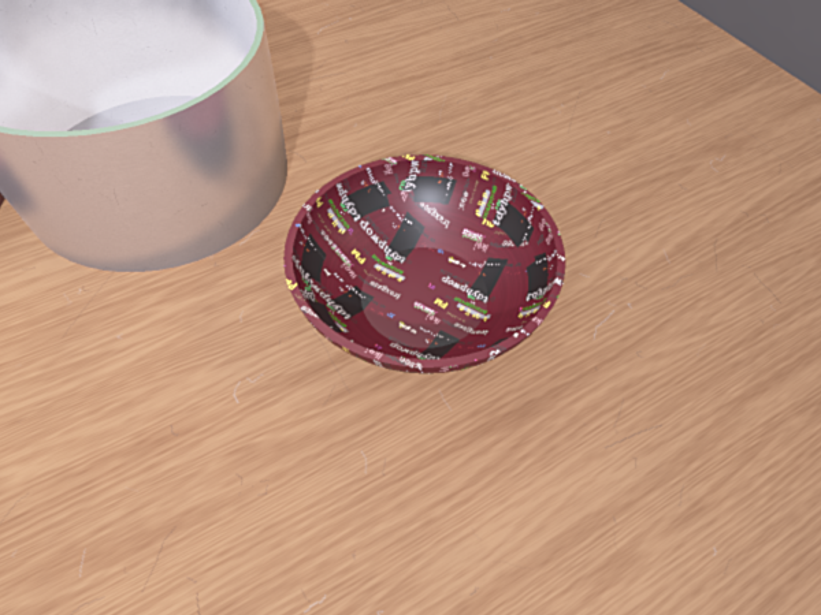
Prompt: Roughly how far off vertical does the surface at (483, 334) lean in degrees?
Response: 51°

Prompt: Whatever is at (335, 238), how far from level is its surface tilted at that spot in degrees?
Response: 48°

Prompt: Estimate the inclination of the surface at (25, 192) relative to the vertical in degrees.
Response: 1°

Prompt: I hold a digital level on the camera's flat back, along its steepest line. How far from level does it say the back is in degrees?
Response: 37°

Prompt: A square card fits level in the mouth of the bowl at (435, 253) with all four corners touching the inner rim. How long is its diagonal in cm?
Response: 13.8 centimetres

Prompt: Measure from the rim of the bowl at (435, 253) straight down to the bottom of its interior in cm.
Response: 4.0 centimetres

